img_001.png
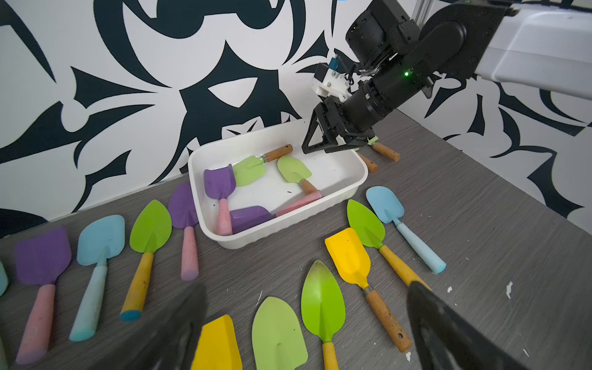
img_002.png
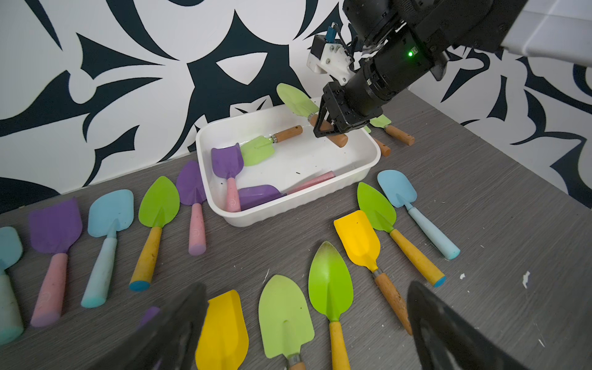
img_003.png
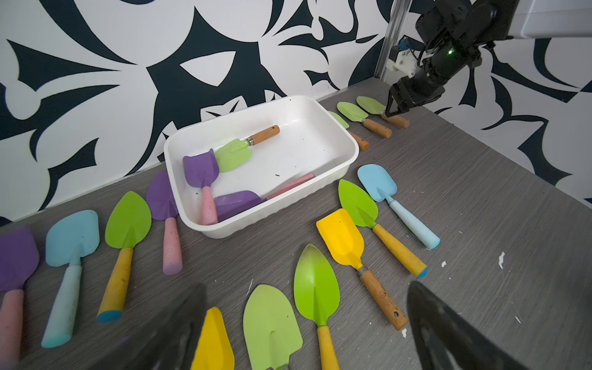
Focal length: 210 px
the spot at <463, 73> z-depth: 60.4 cm
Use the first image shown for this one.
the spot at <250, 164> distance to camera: 51.3 cm
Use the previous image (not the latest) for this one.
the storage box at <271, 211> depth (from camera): 36.5 cm
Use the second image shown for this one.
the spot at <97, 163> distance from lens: 44.5 cm
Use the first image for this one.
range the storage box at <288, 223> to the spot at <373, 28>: 31.1 cm
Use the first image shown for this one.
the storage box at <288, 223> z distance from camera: 39.2 cm
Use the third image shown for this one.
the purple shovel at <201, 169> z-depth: 43.1 cm
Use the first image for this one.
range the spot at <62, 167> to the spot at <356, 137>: 55.5 cm
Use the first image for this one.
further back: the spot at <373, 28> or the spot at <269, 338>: The spot at <269, 338>
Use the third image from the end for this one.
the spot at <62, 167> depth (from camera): 39.7 cm
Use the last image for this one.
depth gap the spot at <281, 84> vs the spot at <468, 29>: 26.6 cm
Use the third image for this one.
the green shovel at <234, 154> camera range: 47.0 cm
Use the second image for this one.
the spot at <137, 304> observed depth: 30.9 cm
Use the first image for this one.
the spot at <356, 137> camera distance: 33.2 cm
